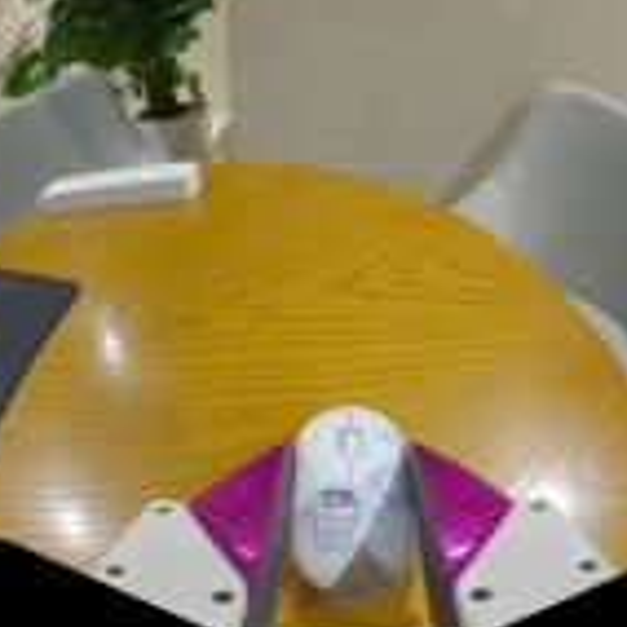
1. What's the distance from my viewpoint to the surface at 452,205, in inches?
That's 38.4in.
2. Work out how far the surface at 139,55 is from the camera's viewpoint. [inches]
37.6in, roughly.
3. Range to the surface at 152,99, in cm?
Its depth is about 144.8cm.
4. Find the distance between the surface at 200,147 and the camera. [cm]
172.4cm.
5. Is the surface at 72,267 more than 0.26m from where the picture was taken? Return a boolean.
true
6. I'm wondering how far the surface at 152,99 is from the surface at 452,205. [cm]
It's about 139.6cm.
